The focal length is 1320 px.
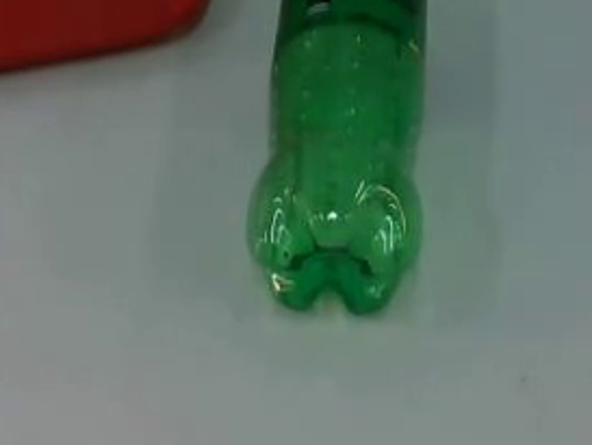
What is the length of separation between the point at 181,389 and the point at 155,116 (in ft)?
0.46

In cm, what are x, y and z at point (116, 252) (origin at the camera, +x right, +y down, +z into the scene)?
(-6.9, 1.2, 51.2)

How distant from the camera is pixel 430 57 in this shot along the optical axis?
1.876 feet

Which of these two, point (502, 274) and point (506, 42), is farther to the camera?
point (506, 42)

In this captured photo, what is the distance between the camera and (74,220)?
0.52 metres

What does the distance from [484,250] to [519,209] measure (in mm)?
25

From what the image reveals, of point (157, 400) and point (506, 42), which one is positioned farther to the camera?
point (506, 42)

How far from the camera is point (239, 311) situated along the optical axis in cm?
48.9

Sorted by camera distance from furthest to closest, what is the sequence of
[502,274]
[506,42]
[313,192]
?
[506,42]
[502,274]
[313,192]

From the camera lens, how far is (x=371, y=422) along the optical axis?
0.45 m

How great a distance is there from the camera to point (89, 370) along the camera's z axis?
0.48m

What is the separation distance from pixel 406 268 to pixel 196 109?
0.14 m

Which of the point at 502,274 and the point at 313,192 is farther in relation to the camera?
the point at 502,274

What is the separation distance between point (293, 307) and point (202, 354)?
3.7 cm

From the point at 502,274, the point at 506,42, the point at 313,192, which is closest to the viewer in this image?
the point at 313,192

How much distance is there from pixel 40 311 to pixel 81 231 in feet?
0.13

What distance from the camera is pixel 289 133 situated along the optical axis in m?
0.48

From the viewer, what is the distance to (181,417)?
18.14 inches

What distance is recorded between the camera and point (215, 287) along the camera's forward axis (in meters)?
0.50

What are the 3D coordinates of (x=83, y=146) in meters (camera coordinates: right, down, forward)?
(-0.088, -0.031, 0.551)

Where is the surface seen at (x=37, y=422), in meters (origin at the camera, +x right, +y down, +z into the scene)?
(-0.090, 0.070, 0.464)

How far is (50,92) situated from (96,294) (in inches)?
4.54

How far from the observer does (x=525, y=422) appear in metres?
0.45
